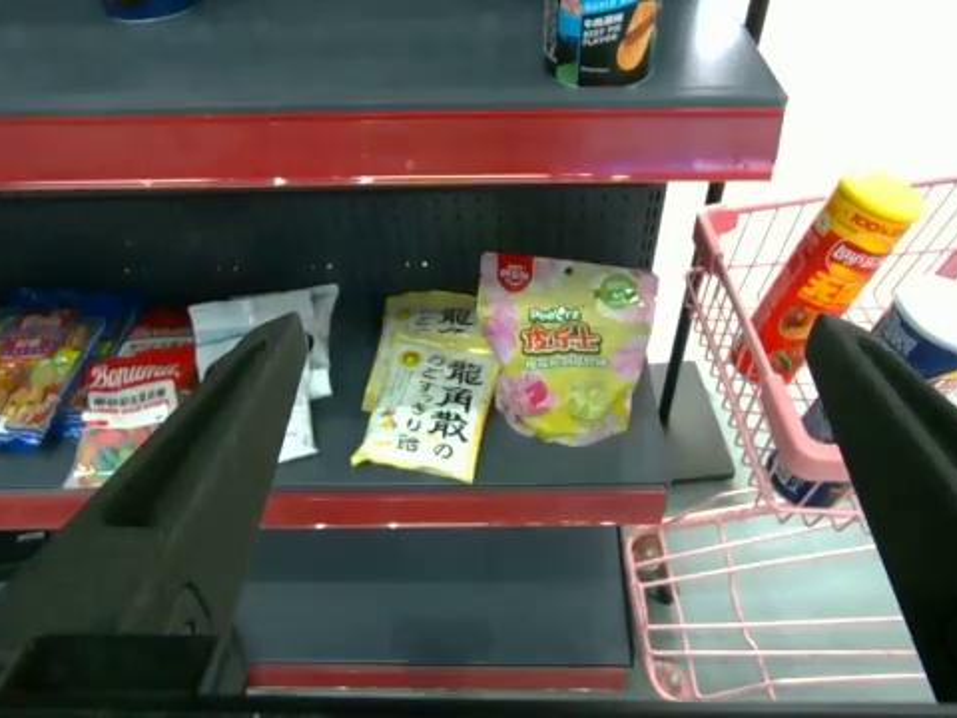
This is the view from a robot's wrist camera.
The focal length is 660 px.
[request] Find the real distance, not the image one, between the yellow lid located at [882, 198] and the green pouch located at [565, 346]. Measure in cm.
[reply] Approx. 29.2 centimetres
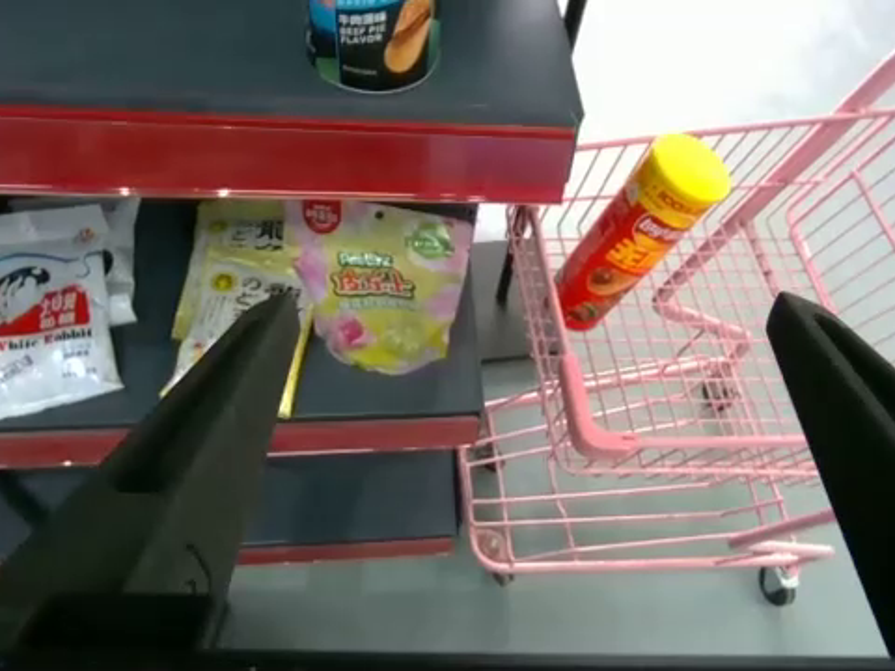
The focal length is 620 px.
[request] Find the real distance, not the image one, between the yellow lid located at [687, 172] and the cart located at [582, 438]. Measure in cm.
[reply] Approx. 21.6 centimetres
